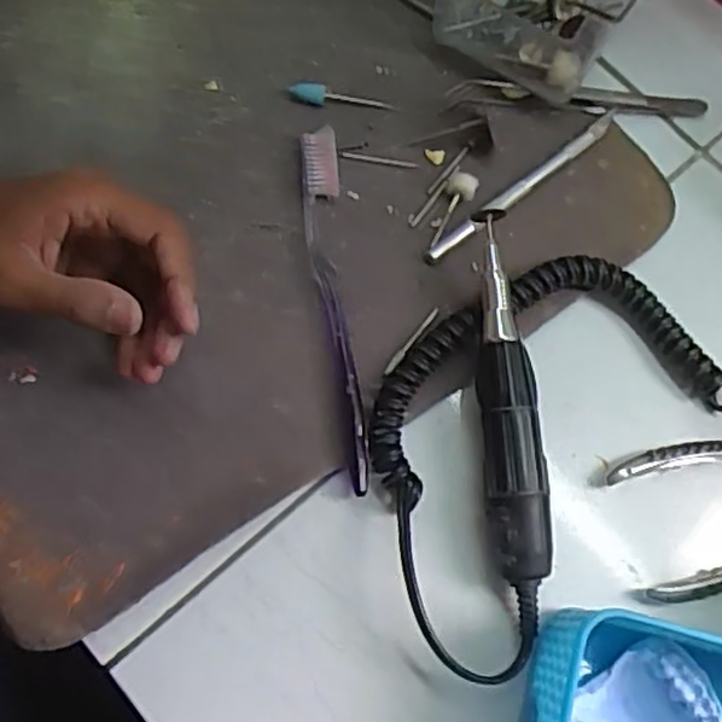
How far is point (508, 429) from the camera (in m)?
0.35
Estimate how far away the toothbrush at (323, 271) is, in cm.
38.1
